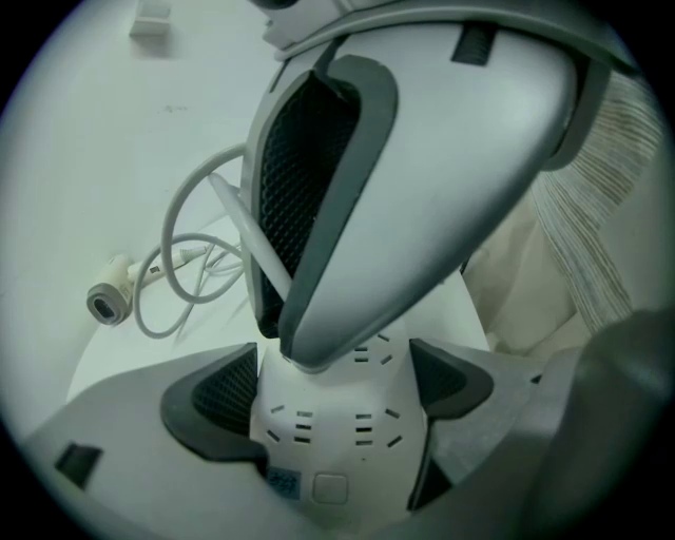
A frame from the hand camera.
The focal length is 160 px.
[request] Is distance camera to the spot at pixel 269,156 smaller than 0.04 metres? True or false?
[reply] False
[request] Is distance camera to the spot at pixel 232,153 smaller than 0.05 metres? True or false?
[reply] False
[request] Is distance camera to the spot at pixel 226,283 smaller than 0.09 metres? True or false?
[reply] False
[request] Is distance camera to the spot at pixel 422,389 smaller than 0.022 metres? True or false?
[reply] False
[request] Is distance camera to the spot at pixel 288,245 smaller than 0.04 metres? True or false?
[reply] False
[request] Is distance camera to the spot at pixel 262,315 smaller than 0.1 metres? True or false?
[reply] True
